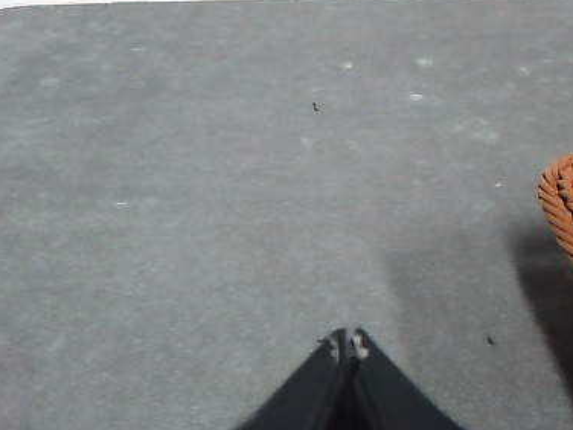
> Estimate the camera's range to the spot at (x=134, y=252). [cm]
36.6 centimeters
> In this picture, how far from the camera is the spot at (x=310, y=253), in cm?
35.6 centimeters
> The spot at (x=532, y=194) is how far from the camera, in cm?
39.0 centimeters
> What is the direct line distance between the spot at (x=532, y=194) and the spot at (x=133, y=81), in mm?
327 millimeters
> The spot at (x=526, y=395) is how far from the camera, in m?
0.268 meters
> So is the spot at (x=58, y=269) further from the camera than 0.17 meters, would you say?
Yep
